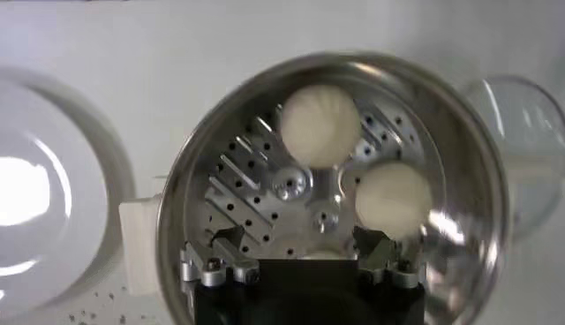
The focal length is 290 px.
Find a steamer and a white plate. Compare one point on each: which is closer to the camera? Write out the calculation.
Steamer: pixel (459, 202), depth ≈ 30.6 cm
White plate: pixel (35, 202), depth ≈ 39.3 cm
Comparison: 30.6 < 39.3
Closer to the camera: steamer
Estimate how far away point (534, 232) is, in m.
0.533
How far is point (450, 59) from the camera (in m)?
0.457
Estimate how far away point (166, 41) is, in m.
0.390
